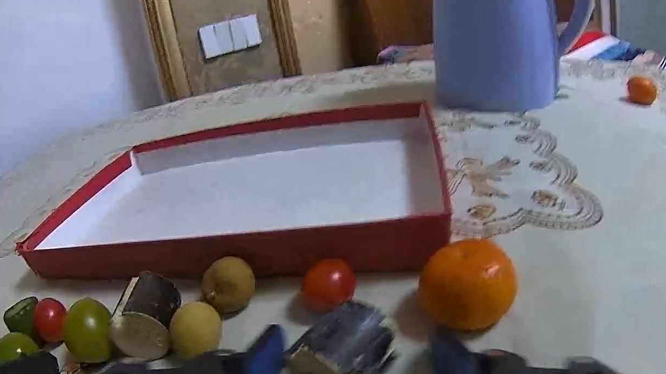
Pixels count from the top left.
If the frame stays fixed, which way must the picture move to put the blue kettle in the centre, right or left? Left.
After turning the image 90 degrees counterclockwise, is the red cherry tomato at 331,282 above or below the blue kettle? Below.
With left and right reversed by mistake, which of the small orange at 467,290 or the red cherry tomato at 331,282 would be picked as 'the one on the left'? The small orange.
Using top-left origin pixel coordinates, which of the blue kettle or the small orange at 467,290 has the maximum vertical coordinate? The small orange.
If this were one lens of a stereo pair, which would show the smaller disparity between left and right images: the blue kettle or the small orange at 467,290? The blue kettle.
